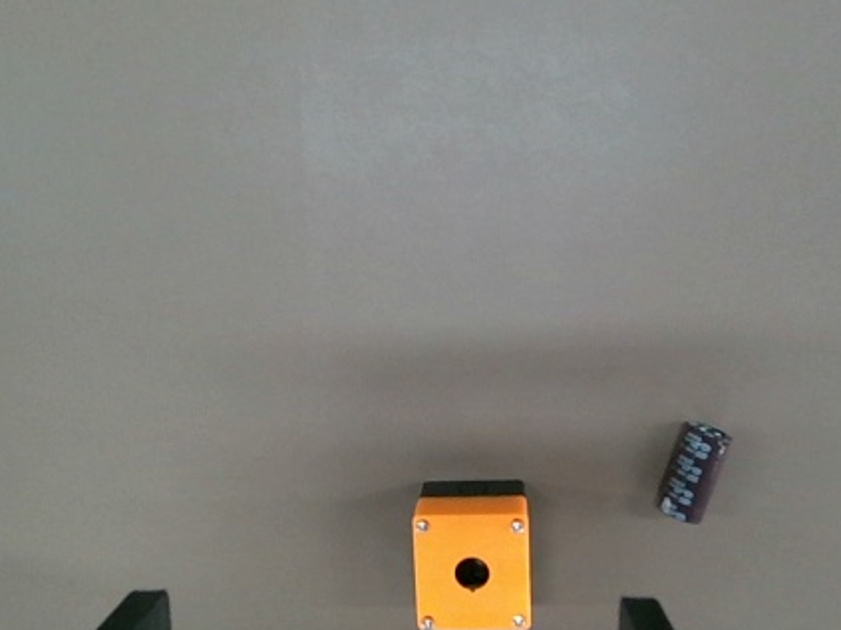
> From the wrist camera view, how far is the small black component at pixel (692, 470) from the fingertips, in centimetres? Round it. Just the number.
38
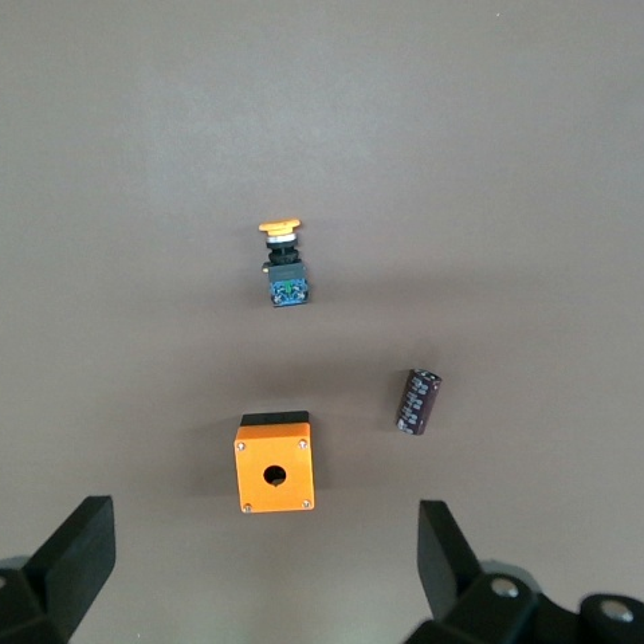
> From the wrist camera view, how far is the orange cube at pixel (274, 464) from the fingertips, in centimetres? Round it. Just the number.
34
